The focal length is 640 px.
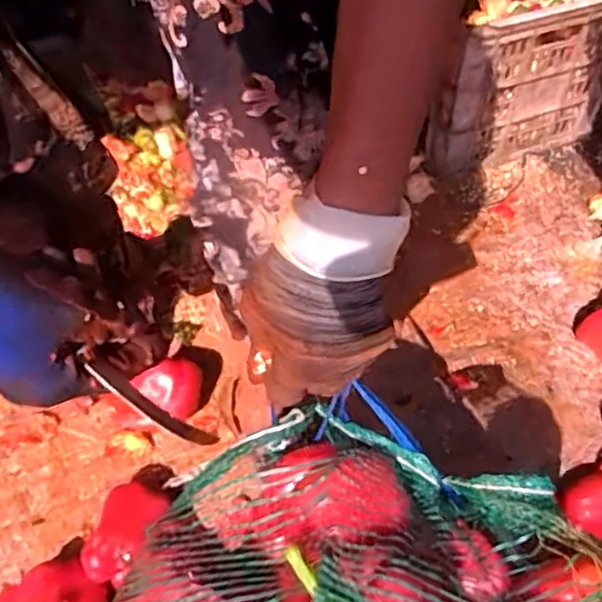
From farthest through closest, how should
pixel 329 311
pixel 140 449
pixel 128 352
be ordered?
pixel 140 449 > pixel 128 352 > pixel 329 311

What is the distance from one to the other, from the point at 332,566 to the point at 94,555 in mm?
433

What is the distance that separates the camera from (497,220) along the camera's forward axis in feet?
3.381

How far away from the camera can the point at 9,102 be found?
16.89 inches

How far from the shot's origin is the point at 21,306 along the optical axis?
13.04 inches

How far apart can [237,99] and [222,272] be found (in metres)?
0.150

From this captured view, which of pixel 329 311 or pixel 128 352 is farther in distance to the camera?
pixel 128 352

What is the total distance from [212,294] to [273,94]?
22.76 inches

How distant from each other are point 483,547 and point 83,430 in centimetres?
59.4

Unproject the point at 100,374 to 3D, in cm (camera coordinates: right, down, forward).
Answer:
(-10.7, 4.0, 36.8)

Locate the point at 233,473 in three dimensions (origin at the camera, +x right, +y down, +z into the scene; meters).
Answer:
(-0.042, 0.113, 0.427)

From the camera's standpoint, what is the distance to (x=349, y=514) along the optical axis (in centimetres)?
37.5

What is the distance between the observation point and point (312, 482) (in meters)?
0.396

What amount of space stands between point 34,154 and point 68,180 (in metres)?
0.033

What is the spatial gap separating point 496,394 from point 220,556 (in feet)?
1.832

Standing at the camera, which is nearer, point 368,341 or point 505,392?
point 368,341

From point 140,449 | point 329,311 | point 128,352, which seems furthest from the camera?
point 140,449

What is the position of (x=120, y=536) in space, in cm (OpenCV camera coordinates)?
(-18.7, 24.9, 70.5)

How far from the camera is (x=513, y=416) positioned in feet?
2.732

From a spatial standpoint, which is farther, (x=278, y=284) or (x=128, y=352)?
(x=128, y=352)

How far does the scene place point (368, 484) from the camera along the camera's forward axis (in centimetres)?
39.0

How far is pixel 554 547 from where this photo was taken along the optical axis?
373 millimetres

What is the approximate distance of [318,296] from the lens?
0.360m
